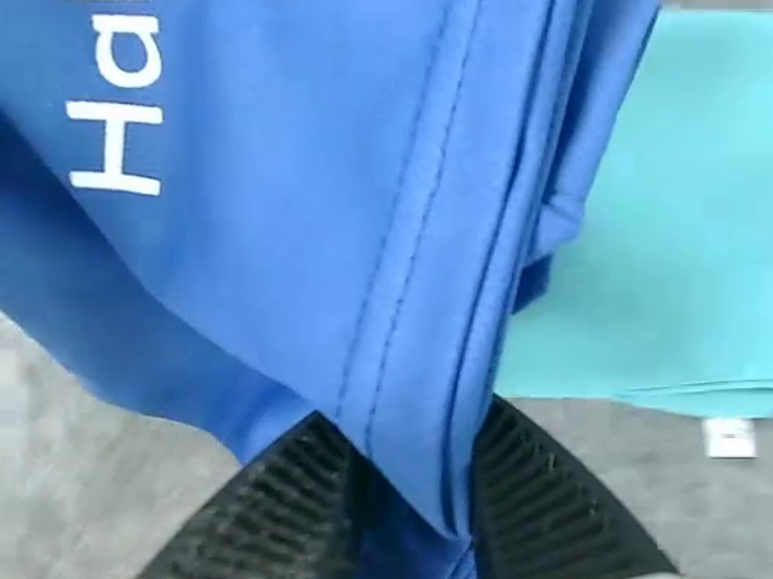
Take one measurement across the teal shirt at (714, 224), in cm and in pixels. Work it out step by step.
Actual size ~ 14.3 cm
Endpoints: (682, 412), (752, 12)
Size in pixels = sqrt((752 - 682)**2 + (412 - 12)**2) = 406 px
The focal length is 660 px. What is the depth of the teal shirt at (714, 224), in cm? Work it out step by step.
Depth = focal length * actual size / size in pixels = 660 * 14.3 / 406 = 23.2 cm
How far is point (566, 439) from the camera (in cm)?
26.6
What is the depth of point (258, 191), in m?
0.105
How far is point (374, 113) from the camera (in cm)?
9.7
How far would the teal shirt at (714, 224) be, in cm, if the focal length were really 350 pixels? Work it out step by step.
Depth = focal length * actual size / size in pixels = 350 * 14.3 / 406 = 12.3 cm
